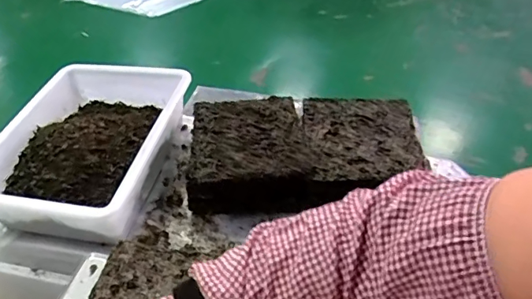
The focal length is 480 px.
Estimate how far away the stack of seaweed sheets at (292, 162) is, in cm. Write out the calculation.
Edges: (188, 165), (427, 161)
Real size ≈ 40.1 cm
Apparent size = √((427 - 188)² + (165 - 161)²) = 239 px
Distance = focal length × real size / apparent size = 480 × 40.1 / 239 = 80.5 cm
